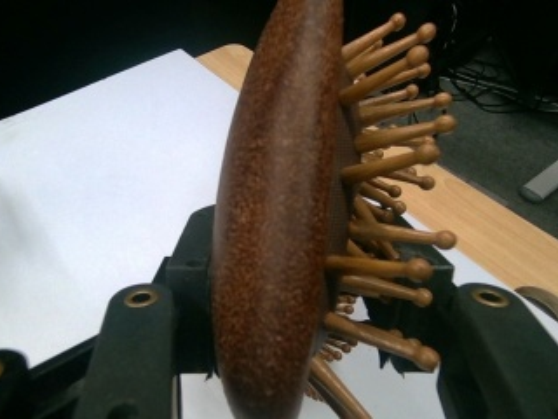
<question>Estimate how far from the lens pixel (351, 362) is.</question>
<answer>The estimated depth of pixel (351, 362) from the camera is 278 mm.</answer>
<question>Find the brush and give the pixel.</question>
<answer>(274, 217)</answer>
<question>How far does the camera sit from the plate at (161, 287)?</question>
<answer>I can't answer that: there isn't a plate in the photo.</answer>
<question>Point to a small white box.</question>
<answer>I can't see the small white box here.</answer>
